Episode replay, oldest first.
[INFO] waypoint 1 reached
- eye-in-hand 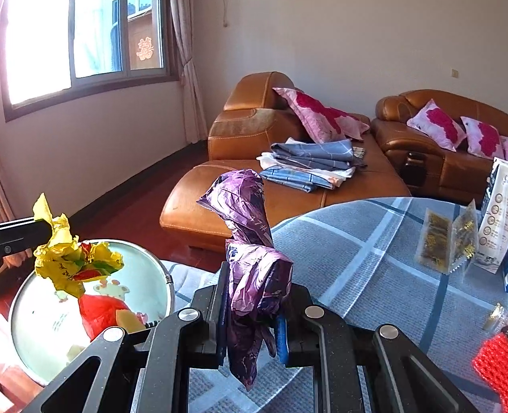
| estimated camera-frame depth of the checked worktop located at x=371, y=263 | 23.4cm. |
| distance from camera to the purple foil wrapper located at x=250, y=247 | 10.0cm. |
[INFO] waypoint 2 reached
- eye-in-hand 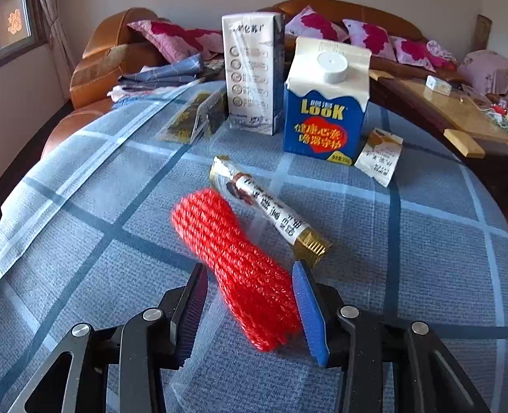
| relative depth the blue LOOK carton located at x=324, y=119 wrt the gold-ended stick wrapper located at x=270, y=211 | 5.5cm. |
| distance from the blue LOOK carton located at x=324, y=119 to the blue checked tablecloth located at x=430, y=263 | 14.9cm. |
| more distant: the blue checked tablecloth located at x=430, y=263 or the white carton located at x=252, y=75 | The white carton. |
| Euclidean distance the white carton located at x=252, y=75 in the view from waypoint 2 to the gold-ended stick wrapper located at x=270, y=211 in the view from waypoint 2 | 14.8cm. |
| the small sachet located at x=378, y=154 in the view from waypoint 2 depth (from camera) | 20.8cm. |
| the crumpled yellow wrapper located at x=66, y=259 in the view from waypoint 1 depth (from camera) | 13.7cm. |
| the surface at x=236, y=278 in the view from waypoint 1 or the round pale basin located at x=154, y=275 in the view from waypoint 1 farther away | The round pale basin located at x=154, y=275 in the view from waypoint 1. |
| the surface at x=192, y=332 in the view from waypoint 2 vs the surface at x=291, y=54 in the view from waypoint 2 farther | The surface at x=291, y=54 in the view from waypoint 2. |
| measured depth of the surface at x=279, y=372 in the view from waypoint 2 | 10.8cm. |
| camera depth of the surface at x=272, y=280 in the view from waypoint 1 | 8.0cm. |
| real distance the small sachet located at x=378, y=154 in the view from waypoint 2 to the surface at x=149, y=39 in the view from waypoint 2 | 144.4cm. |
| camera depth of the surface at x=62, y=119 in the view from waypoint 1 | 114.1cm. |
